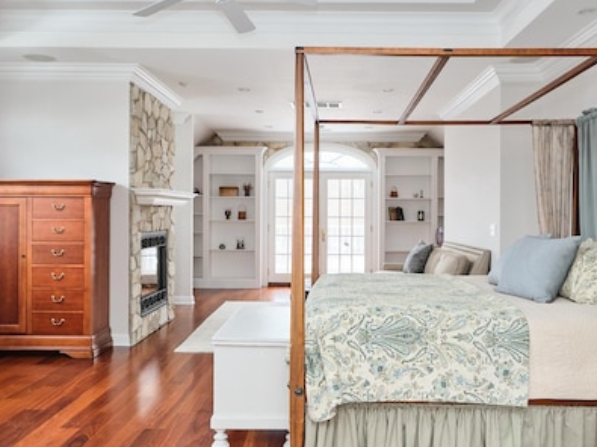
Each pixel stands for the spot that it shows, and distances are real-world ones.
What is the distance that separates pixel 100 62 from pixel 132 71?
275 mm

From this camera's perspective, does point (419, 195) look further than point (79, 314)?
Yes

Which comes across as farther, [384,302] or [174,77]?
[174,77]

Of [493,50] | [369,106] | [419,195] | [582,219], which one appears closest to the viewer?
[493,50]

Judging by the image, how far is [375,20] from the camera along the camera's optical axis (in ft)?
14.6

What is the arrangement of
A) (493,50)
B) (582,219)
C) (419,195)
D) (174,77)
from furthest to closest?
(419,195), (174,77), (582,219), (493,50)

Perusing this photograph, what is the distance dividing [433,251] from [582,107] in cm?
245

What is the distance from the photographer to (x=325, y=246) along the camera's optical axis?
9.22 metres

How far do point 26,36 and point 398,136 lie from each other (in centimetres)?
595

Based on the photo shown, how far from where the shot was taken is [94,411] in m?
3.36

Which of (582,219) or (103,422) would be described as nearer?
(103,422)

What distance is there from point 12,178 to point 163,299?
198 centimetres

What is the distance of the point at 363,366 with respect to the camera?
2.32 m

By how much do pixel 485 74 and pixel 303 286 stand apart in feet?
11.8

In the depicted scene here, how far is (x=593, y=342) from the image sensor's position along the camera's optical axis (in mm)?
2274

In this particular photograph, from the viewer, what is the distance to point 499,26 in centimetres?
439

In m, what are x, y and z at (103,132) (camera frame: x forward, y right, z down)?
(5.15, -1.80, -0.84)

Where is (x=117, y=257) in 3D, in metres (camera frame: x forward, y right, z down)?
(5.14, -1.69, 0.32)

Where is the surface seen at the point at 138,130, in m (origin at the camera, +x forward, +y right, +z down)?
(5.35, -1.54, -0.89)

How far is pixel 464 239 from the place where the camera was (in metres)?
6.00

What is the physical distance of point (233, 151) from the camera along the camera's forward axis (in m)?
9.03

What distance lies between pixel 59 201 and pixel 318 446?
336 centimetres

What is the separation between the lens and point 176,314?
6.71 meters
